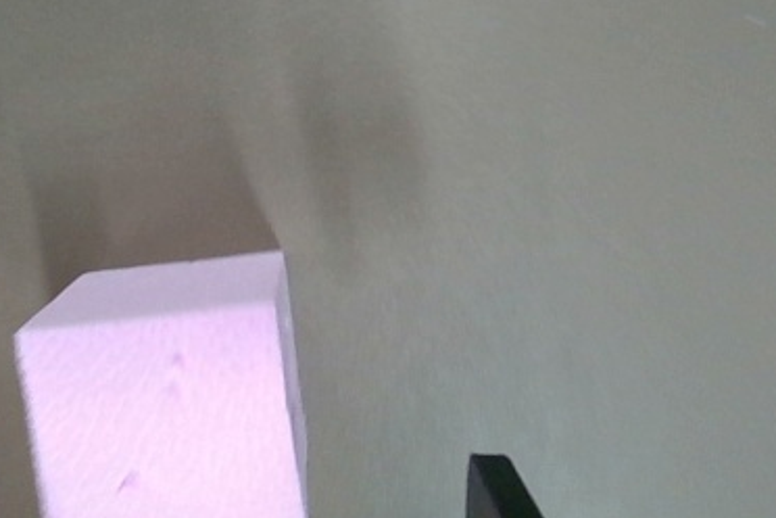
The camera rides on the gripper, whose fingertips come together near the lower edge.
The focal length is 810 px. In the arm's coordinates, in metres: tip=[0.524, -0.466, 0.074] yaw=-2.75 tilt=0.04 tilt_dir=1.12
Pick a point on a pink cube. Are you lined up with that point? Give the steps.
Pink cube: at (165, 408)
Going straight down, the gripper lands at: (229, 499)
Gap right in the picture ≈ -0.013 m
Gap up in the picture ≈ 0.019 m
Picture right, in the arm's axes = (cos(yaw), sin(yaw)) = (cos(-2.75), sin(-2.75)) = (-0.924, -0.382)
Picture up, in the arm's axes = (-sin(yaw), cos(yaw)) = (0.382, -0.924)
Move = gap right × picture right + gap up × picture up = -0.013 × (-0.924, -0.382) + 0.019 × (0.382, -0.924) = (0.019, -0.013) m
Target = tip + move = (0.524, -0.466) + (0.019, -0.013) = (0.543, -0.479) m
Distance to move = √(0.019² + (-0.013)²) = 0.023 m
Lined up (within 0.02 m)? 0.023 ≥ 0.02, so no
